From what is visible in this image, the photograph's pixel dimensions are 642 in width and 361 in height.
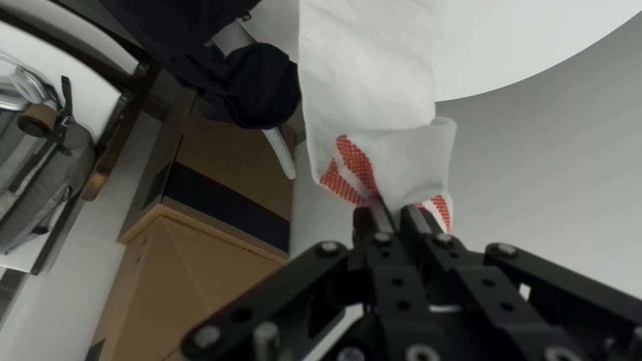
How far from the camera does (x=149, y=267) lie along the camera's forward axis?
1.148m

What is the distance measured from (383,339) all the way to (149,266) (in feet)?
4.026

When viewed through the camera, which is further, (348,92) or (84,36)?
(84,36)

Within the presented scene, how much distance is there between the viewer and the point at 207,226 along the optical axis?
1.303 metres

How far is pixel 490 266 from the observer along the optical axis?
0.106 meters

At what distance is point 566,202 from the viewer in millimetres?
923

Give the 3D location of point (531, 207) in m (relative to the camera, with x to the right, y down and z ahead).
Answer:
(0.556, 0.067, 0.980)

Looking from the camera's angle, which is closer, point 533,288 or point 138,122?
point 533,288

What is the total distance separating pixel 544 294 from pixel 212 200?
134.8 cm

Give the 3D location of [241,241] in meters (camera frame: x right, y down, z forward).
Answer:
(-0.301, 0.223, 1.371)

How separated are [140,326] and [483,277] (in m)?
1.161

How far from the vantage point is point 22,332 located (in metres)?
1.158

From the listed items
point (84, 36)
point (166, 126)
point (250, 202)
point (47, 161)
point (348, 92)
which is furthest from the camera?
point (166, 126)

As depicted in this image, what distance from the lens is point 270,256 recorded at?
1449 millimetres

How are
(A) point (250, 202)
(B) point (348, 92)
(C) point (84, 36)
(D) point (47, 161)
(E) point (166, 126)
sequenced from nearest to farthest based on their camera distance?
(B) point (348, 92) → (C) point (84, 36) → (D) point (47, 161) → (A) point (250, 202) → (E) point (166, 126)

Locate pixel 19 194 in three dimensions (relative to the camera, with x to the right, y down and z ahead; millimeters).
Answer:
(-993, 41, 1208)

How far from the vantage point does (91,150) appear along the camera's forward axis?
1.255 m

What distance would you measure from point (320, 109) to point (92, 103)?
3.933 ft

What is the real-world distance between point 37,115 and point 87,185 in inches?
10.08

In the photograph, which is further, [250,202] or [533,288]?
[250,202]

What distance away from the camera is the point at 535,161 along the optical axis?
3.384ft

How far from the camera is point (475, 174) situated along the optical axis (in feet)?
3.770

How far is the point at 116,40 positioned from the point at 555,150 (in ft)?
4.297
